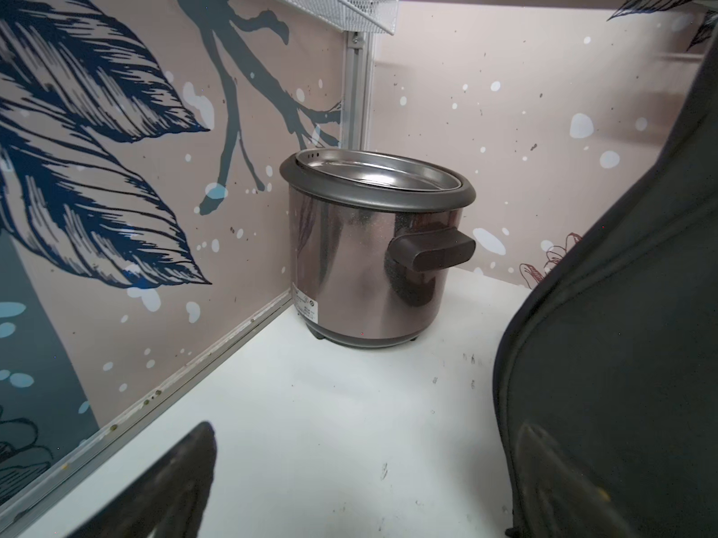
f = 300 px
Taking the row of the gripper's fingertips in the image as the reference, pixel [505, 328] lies above it.
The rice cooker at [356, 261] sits 18 cm from the gripper's fingertips.
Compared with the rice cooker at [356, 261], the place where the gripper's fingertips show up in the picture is lower.
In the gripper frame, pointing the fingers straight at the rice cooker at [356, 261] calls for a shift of 1 cm left and 3 cm down.
